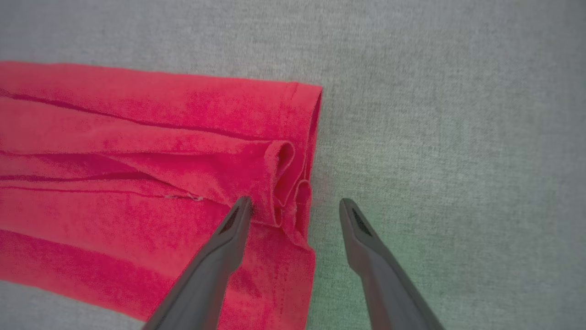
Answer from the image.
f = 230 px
**How far into the scene is the spot at [458, 293], counting from the camera, in cm?**
Roughly 11 centimetres

**How far into the scene is the spot at [82, 112], counting from the camera, in cm?**
Roughly 13 centimetres

**How far into the scene is the spot at [468, 102], counting from the camera, in cm?**
Roughly 12 centimetres

**How far into the scene is the garment near [114, 138], counting from the camera, in cm?**
Roughly 12 centimetres

**How far into the scene is the spot at [281, 22], counting from the camera, in cm?**
Roughly 14 centimetres

